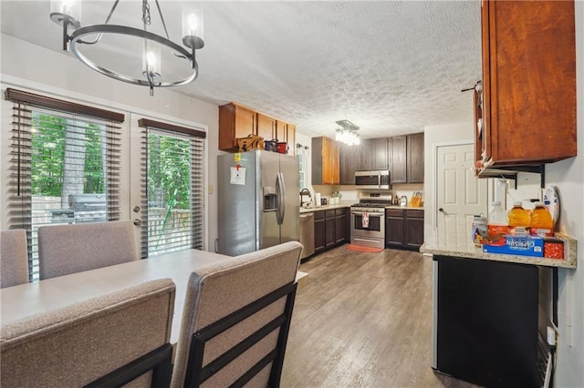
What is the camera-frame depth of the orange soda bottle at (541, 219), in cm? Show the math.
Edge pixels: (542, 202), (542, 236)
Real span parallel to the image plane ≈ 17.9 cm
Span in pixels = 236 - 202 = 34 px
Focal length ≈ 270 px
Distance = focal length · real span / span in pixels = 270 · 17.9 / 34 = 142.1 cm
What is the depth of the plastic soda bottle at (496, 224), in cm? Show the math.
Edge pixels: (498, 201), (498, 243)
Real span parallel to the image plane ≈ 24.1 cm
Span in pixels = 243 - 201 = 42 px
Distance = focal length · real span / span in pixels = 270 · 24.1 / 42 = 154.9 cm
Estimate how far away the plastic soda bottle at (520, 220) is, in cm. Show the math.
Edge pixels: (519, 202), (519, 233)
Real span parallel to the image plane ≈ 18.4 cm
Span in pixels = 233 - 202 = 31 px
Distance = focal length · real span / span in pixels = 270 · 18.4 / 31 = 160.3 cm
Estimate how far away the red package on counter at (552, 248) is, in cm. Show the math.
Edge pixels: (554, 238), (554, 258)
Real span parallel to the image plane ≈ 10.1 cm
Span in pixels = 258 - 238 = 20 px
Distance = focal length · real span / span in pixels = 270 · 10.1 / 20 = 136.3 cm
